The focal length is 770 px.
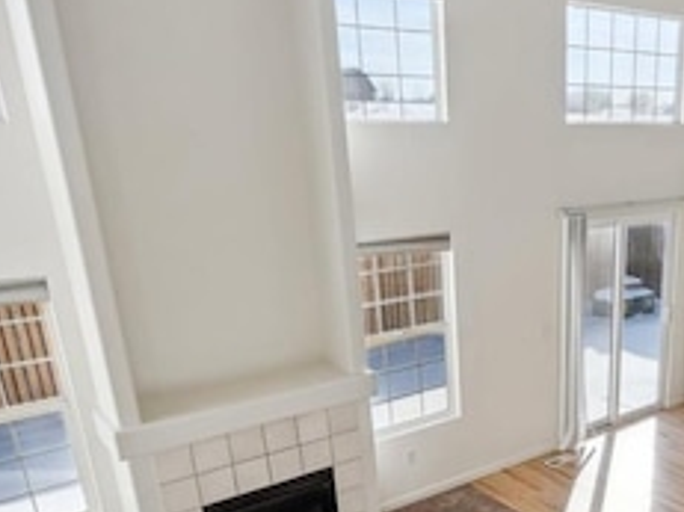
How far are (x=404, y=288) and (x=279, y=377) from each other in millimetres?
1050

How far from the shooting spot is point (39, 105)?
407 cm

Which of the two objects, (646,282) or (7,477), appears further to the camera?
(646,282)

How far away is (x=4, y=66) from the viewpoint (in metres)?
4.22

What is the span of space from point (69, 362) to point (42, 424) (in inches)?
15.2

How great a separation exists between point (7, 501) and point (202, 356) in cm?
120

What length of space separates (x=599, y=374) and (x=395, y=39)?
3.16 metres

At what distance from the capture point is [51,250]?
4.31m

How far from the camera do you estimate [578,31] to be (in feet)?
19.0

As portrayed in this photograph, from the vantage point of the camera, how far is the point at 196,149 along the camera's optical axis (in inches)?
179

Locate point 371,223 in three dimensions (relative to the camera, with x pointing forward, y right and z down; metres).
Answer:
(5.05, 0.23, -0.18)

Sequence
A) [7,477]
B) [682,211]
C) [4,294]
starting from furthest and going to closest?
[682,211] > [7,477] > [4,294]

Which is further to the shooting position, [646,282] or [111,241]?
[646,282]

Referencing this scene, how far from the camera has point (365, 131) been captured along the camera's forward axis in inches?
196

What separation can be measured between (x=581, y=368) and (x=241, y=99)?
10.3ft

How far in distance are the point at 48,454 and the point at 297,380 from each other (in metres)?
1.30

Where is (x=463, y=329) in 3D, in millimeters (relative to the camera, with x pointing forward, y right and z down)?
(5448, 873, 523)

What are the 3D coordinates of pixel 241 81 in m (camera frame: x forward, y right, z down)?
(4.61, -0.44, -0.87)

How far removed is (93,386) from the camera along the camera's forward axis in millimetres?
4434

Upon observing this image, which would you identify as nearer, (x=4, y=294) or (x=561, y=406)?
(x=4, y=294)

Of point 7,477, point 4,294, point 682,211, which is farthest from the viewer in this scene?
point 682,211

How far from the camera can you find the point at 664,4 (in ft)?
19.5

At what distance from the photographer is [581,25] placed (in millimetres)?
5794
